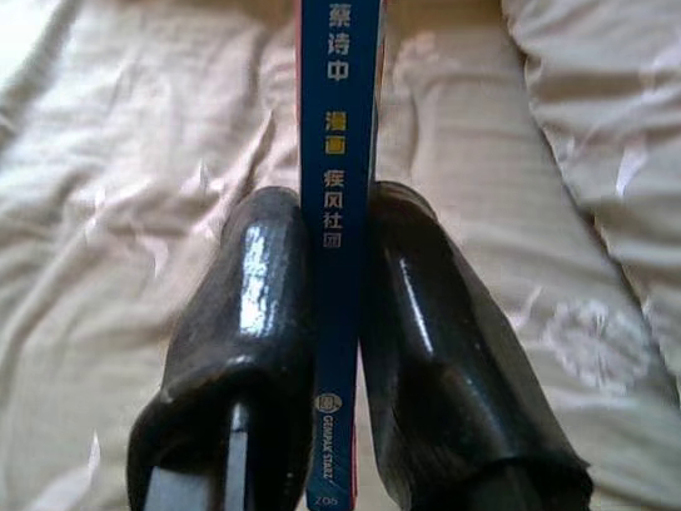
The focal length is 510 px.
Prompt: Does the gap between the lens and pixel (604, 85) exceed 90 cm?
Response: no

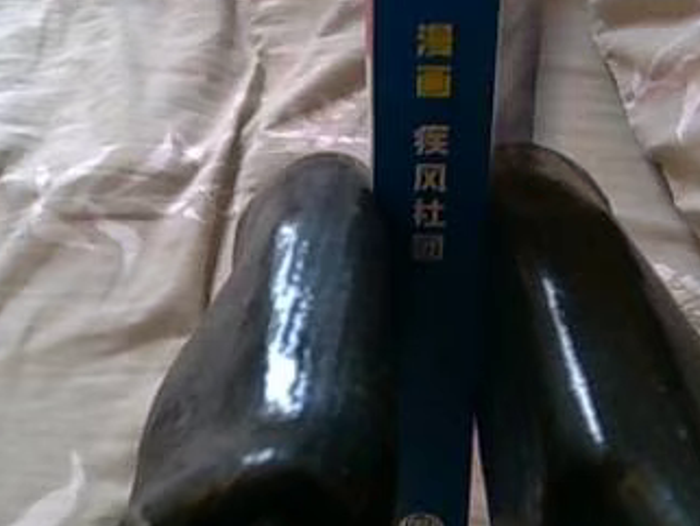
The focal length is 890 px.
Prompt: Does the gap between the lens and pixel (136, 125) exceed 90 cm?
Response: no

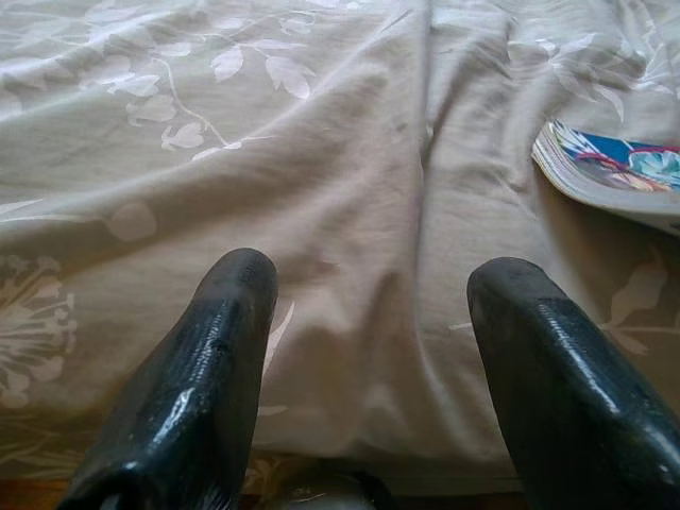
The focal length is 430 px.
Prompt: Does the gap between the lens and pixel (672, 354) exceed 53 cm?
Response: no

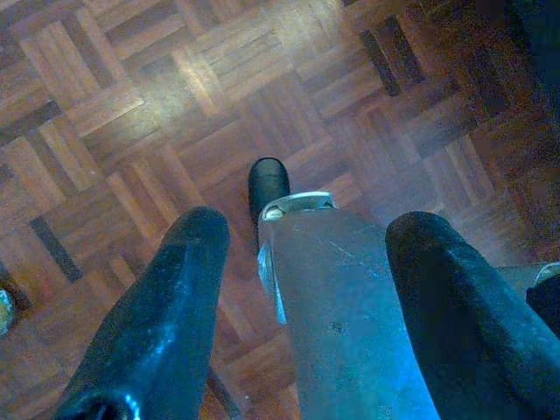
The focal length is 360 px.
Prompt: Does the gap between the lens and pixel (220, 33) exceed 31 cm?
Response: yes

